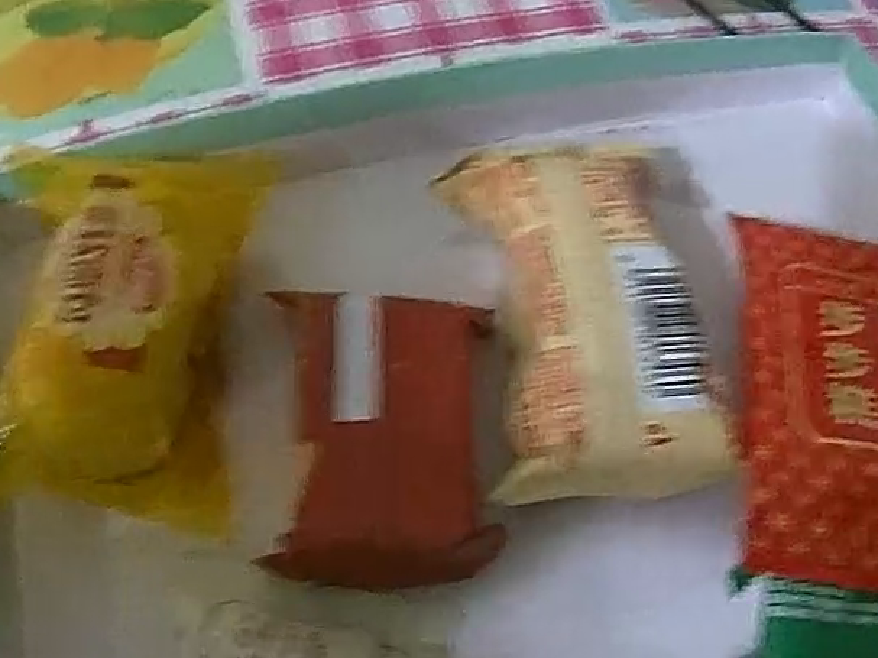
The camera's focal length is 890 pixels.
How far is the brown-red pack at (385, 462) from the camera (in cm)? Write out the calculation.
Physical size: about 6.8 cm
Edges: (381, 589), (392, 297)
Size in pixels = sqrt((392 - 381)^2 + (589 - 297)^2) = 292 px
Depth = focal length * physical size / size in pixels = 890 * 6.8 / 292 = 20.7 cm
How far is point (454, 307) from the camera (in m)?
0.221
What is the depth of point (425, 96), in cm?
25.0
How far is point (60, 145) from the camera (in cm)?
28.1
